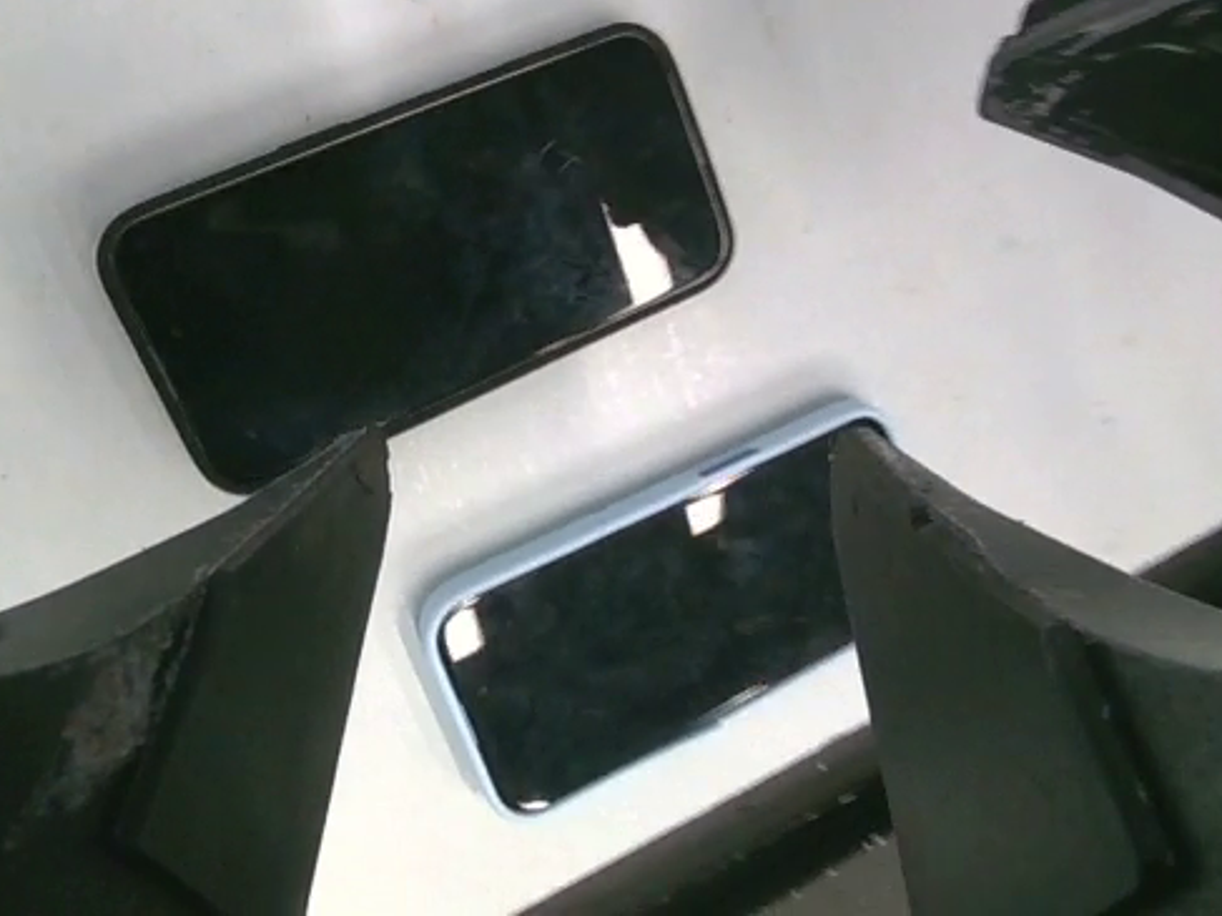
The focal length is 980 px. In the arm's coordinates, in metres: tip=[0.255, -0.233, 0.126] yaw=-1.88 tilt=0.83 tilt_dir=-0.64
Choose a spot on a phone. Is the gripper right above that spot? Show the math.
Phone: pixel (420, 252)
Going straight down, the gripper lands at: (465, 347)
Error right in the image ≈ -0.010 m
Error up in the image ≈ 0.025 m
Image right, in the arm's axes = (cos(yaw), sin(yaw)) = (cos(-1.88), sin(-1.88)) = (-0.304, -0.953)
Image up, in the arm's axes = (-sin(yaw), cos(yaw)) = (0.953, -0.304)
Move = error right × image right + error up × image up = -0.010 × (-0.304, -0.953) + 0.025 × (0.953, -0.304) = (0.027, 0.002) m
Goal = tip + move = (0.255, -0.233) + (0.027, 0.002) = (0.282, -0.231) m
Length of the move = √(0.027² + 0.002²) = 0.027 m
Lined up (within 0.02 m)? 0.027 ≥ 0.02, so no
